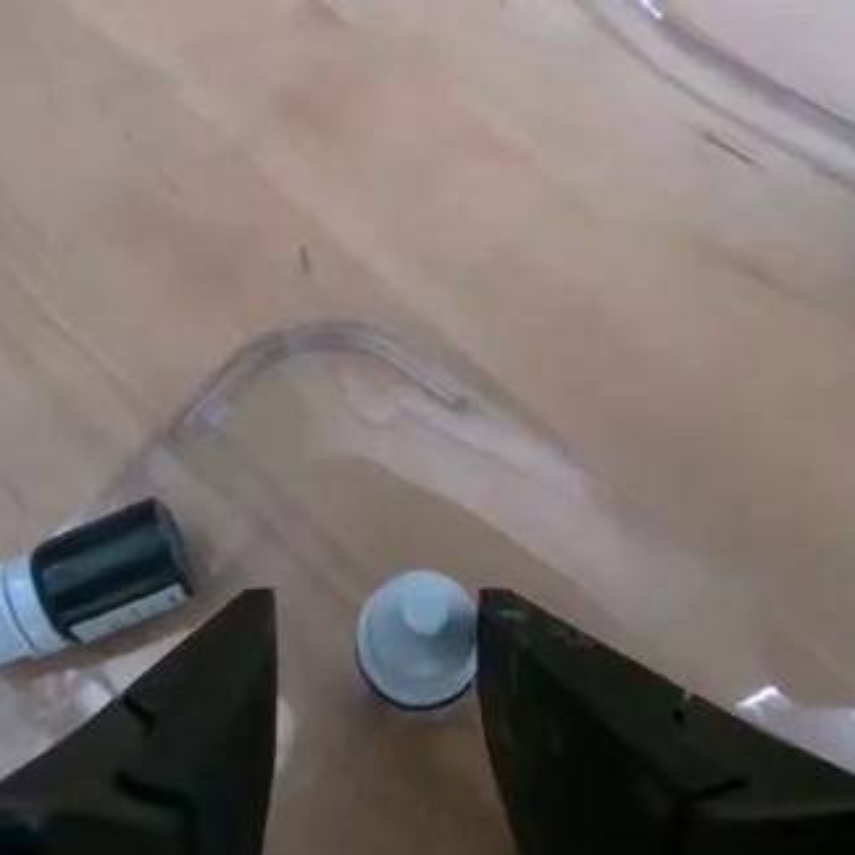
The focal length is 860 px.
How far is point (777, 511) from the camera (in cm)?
15.9
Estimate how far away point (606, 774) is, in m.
0.069
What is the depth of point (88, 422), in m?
0.176
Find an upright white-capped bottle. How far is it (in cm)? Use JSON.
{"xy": [419, 640], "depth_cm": 11.4}
